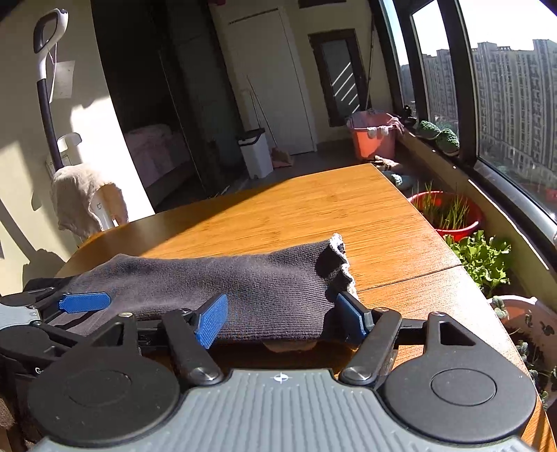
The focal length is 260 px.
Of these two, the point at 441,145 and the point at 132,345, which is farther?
the point at 441,145

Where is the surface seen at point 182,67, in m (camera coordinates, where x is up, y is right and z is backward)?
(1.137, -0.673, -1.386)

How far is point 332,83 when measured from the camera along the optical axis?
2.111 m

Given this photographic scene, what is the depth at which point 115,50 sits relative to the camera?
3.637ft

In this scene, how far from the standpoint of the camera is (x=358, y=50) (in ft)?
6.118

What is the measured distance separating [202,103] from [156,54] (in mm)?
632

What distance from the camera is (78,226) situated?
1.558 feet

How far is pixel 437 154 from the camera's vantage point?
1.224 meters

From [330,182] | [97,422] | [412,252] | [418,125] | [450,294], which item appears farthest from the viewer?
[418,125]

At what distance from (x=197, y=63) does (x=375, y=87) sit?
1.623 metres

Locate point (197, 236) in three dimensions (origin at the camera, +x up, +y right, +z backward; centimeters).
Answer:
(0.0, -11.0, -32.6)

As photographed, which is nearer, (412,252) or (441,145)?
(412,252)

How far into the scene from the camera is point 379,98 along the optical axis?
208.1cm

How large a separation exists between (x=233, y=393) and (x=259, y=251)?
0.703 ft

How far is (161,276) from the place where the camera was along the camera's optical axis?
21.1 centimetres

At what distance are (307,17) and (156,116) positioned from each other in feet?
5.392

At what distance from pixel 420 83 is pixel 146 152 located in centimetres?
211.7

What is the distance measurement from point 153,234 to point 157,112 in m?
1.905

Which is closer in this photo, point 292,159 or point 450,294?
point 450,294

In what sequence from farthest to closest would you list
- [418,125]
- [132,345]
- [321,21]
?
1. [321,21]
2. [418,125]
3. [132,345]

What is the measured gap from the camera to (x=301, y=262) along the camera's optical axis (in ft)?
0.629

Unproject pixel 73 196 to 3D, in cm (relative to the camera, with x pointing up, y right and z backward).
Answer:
(9.1, -47.9, -45.0)

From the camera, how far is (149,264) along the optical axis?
235 mm
